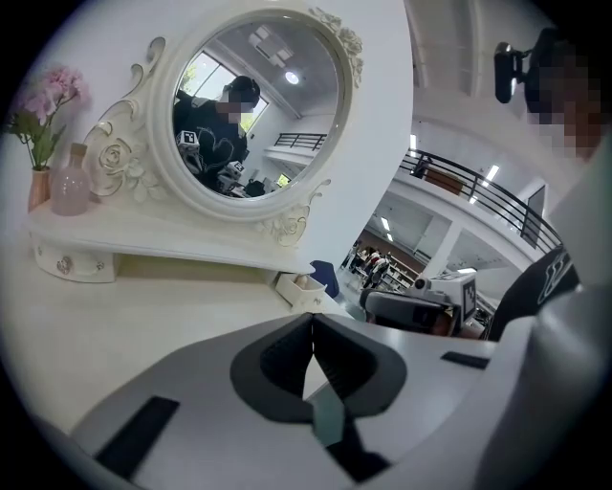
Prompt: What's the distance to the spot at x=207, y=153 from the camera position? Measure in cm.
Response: Around 26.5 centimetres.

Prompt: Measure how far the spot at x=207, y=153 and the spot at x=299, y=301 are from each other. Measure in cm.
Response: They're about 45.2 centimetres apart.

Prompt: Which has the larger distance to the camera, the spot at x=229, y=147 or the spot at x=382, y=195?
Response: The spot at x=382, y=195 is further away.

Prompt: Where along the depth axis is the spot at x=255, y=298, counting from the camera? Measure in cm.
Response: Maybe 36.7 centimetres.

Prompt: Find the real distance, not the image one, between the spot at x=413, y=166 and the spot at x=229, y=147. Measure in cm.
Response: 365.6 centimetres

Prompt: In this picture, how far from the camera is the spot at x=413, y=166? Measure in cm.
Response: Somewhere near 252.2 centimetres.

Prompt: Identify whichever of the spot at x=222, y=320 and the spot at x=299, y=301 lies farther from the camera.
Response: Farther: the spot at x=299, y=301

